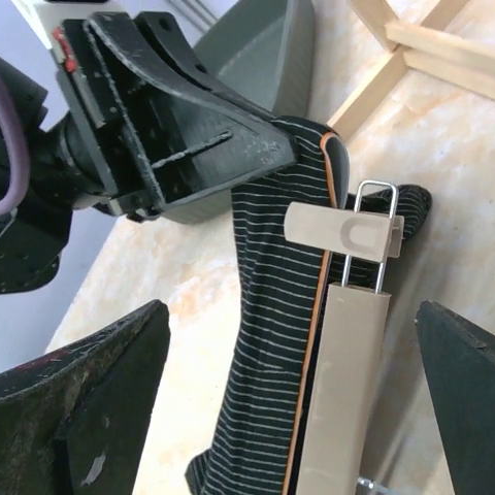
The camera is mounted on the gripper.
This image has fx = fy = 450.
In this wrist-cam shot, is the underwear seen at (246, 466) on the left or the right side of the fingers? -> Left
